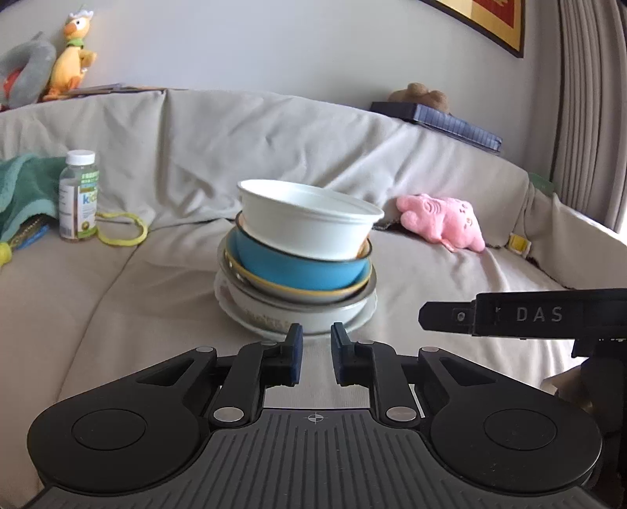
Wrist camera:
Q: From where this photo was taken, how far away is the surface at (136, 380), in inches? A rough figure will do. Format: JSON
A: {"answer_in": 3}
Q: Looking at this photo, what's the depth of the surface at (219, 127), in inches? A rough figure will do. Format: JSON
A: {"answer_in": 22}
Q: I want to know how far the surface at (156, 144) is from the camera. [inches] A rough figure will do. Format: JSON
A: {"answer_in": 21}
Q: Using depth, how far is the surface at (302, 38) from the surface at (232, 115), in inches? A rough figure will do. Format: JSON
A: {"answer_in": 16}
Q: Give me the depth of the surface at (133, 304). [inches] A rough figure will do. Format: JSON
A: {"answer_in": 12}
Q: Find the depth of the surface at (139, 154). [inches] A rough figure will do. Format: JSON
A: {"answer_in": 21}
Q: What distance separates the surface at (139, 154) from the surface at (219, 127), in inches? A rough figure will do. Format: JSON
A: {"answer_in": 7}
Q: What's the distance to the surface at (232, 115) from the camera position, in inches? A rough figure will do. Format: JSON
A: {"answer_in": 22}
